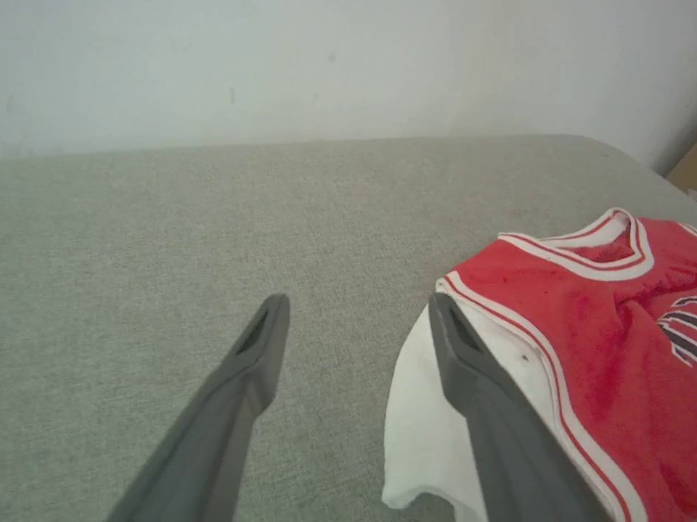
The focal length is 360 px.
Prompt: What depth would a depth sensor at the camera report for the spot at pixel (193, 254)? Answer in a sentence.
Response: From the lens, the spot at pixel (193, 254) is about 23.2 cm away.

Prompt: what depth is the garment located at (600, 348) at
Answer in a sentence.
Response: The camera is separated from the garment located at (600, 348) by 19.8 cm.

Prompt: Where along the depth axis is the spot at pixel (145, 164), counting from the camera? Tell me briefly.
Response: The spot at pixel (145, 164) sits 31.5 cm from the camera.

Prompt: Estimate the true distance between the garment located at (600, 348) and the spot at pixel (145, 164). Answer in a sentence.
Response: The segment joining the garment located at (600, 348) and the spot at pixel (145, 164) has a length of 36.5 cm.

